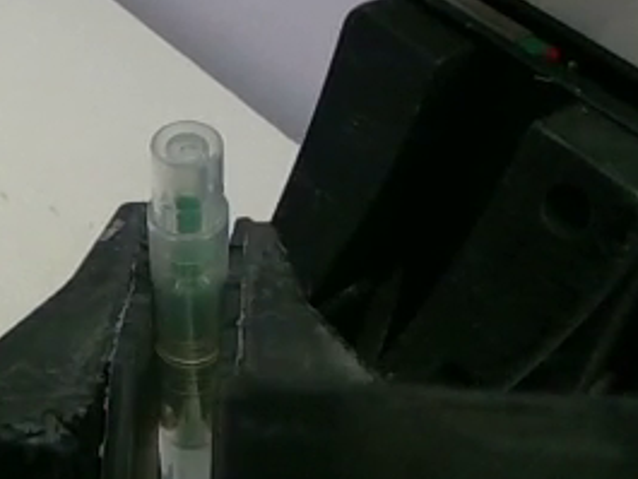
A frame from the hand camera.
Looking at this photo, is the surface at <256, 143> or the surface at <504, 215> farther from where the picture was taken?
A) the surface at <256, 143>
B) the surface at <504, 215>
A

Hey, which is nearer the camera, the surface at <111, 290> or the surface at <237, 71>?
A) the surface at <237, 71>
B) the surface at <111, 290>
B

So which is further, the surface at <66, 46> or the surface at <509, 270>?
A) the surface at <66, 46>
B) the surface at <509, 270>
A

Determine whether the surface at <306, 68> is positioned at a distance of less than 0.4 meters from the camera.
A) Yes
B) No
B

